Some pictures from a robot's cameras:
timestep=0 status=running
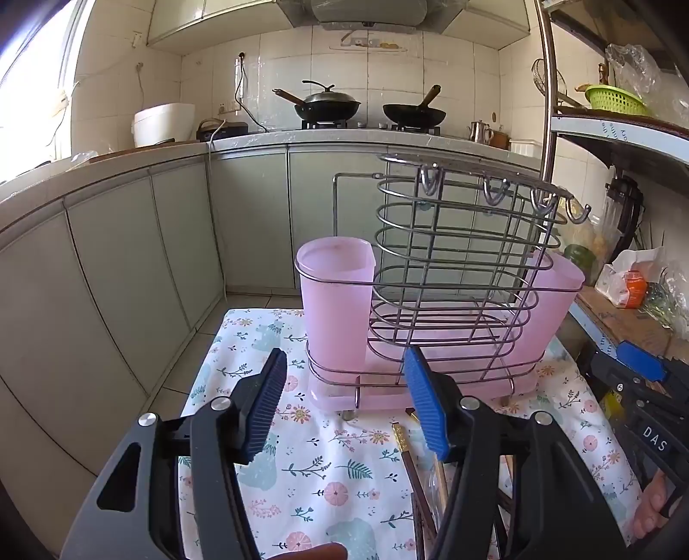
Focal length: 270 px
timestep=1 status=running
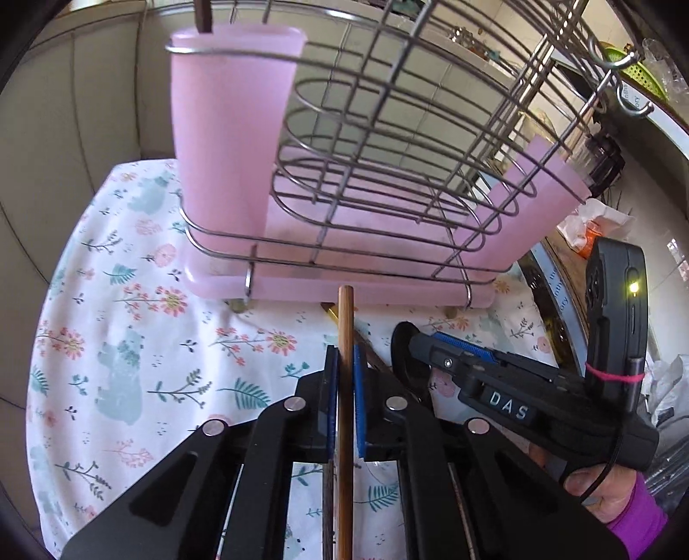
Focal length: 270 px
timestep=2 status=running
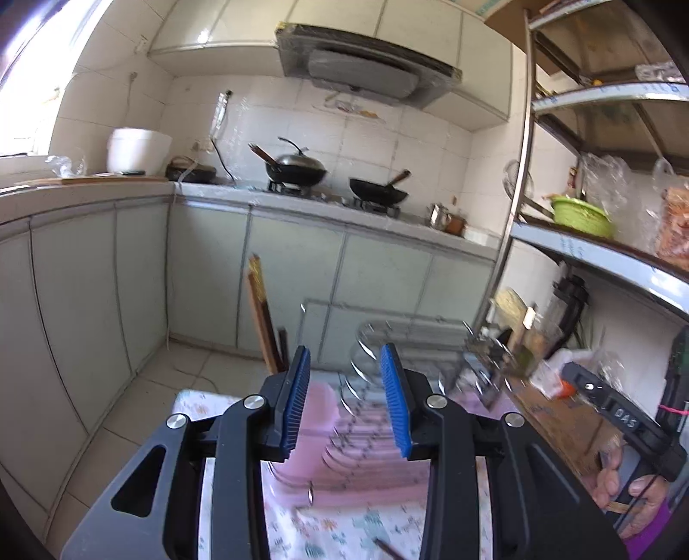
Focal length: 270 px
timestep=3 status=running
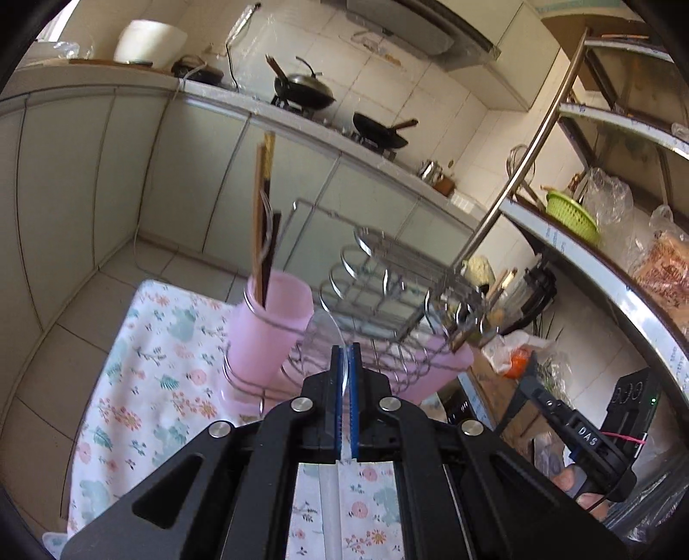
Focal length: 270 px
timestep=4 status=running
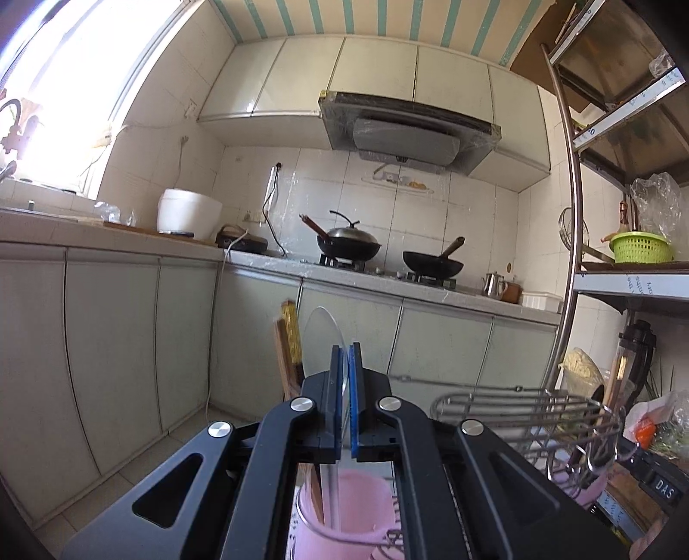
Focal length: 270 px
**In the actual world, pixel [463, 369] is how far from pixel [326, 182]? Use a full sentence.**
In the real scene, pixel [463, 369] and pixel [326, 182] are separated by 127.0 cm, point to point.

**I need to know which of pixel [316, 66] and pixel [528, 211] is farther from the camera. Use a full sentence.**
Of pixel [316, 66] and pixel [528, 211], the one with the larger depth is pixel [528, 211].

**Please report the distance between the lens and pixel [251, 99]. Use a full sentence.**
Pixel [251, 99] is at a depth of 115.3 cm.

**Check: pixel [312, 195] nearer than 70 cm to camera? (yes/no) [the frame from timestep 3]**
No.

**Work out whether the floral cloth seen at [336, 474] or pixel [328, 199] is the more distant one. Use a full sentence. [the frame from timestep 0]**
Ranking the floral cloth seen at [336, 474] and pixel [328, 199] by depth, the farther comes out as pixel [328, 199].

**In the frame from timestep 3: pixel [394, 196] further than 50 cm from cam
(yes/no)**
Yes.

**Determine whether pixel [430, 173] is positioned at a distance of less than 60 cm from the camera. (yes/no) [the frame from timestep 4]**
No.

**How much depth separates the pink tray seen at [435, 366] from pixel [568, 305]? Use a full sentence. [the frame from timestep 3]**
Seen from the camera, pixel [568, 305] lies further off than the pink tray seen at [435, 366] by about 36.3 cm.

